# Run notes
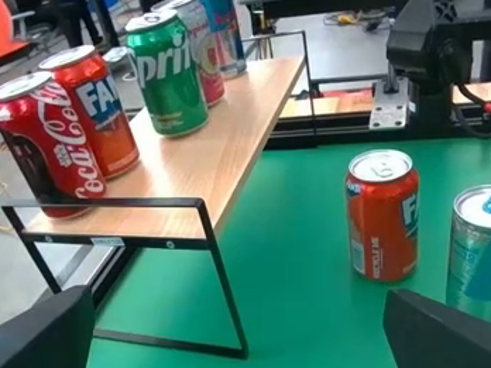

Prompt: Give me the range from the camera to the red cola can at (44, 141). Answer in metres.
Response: 0.373 meters from the camera.

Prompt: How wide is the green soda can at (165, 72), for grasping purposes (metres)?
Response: It's about 0.061 meters across.

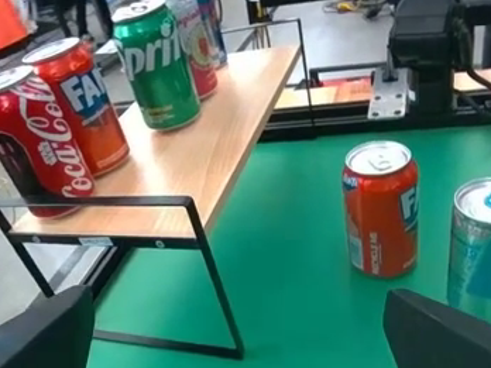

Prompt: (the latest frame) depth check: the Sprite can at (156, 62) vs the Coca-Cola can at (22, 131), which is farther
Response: It would be the Sprite can.

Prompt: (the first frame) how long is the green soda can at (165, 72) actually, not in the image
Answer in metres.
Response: About 0.126 meters.

